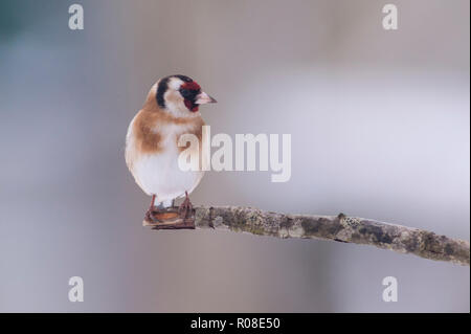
**Let me know the depth of the bird. (Unit: millimeters) A rough figure will do.**
about 427 millimeters

**What does the bird measure across (millimeters)? A rough figure will do.**
about 49 millimeters

